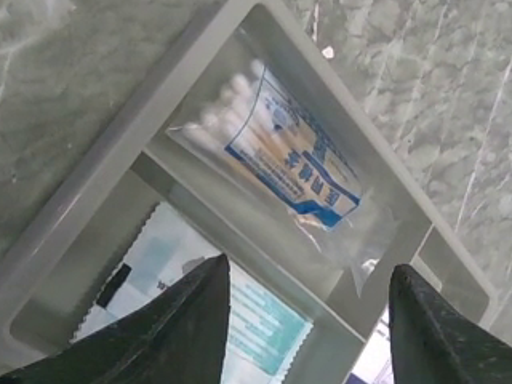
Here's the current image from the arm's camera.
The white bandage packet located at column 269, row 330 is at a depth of 275mm.
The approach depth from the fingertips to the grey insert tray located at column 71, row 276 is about 34mm.
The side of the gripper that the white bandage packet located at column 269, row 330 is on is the left.
